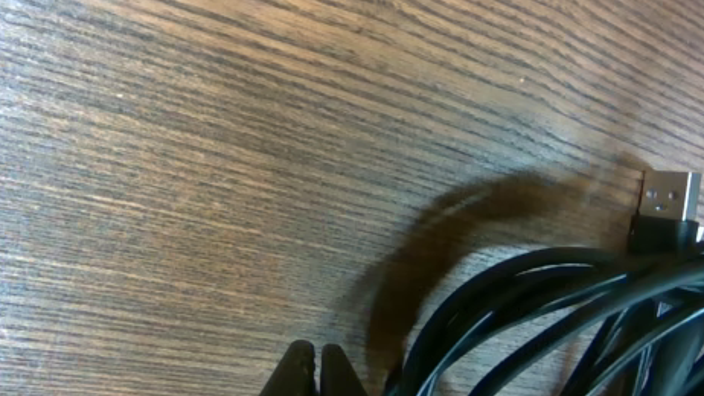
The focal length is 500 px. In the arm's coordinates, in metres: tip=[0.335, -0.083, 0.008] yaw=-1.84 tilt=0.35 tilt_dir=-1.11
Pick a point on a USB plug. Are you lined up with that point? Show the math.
USB plug: pixel (668, 203)
Going straight down, the gripper lands at: (295, 318)
Error right in the image: about 0.096 m
Error up in the image: about 0.025 m
Image right, in the arm's axes = (cos(yaw), sin(yaw)) = (cos(-1.84), sin(-1.84)) = (-0.266, -0.964)
Image up, in the arm's axes = (-sin(yaw), cos(yaw)) = (0.964, -0.266)
Move = error right * image right + error up * image up = 0.096 * (-0.266, -0.964) + 0.025 * (0.964, -0.266) = (-0.001, -0.099) m
New position = tip + move = (0.335, -0.083) + (-0.001, -0.099) = (0.334, -0.182) m
Length of the move = sqrt((-0.001)^2 + (-0.099)^2) = 0.099 m
Lined up (within 0.02 m)? 0.099 >= 0.02, so no
